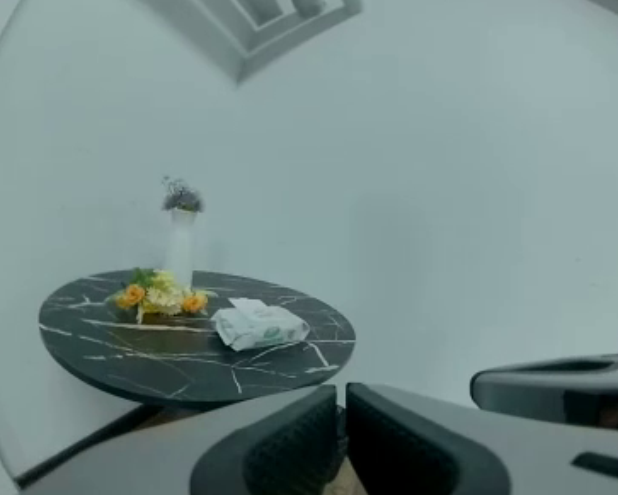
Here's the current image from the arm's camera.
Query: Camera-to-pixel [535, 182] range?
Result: 715 mm
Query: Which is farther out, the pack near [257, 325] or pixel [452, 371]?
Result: pixel [452, 371]
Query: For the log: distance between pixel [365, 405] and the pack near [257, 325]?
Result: 434 mm
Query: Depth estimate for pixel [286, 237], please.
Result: 1048 mm
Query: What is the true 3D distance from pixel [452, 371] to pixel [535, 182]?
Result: 785 mm
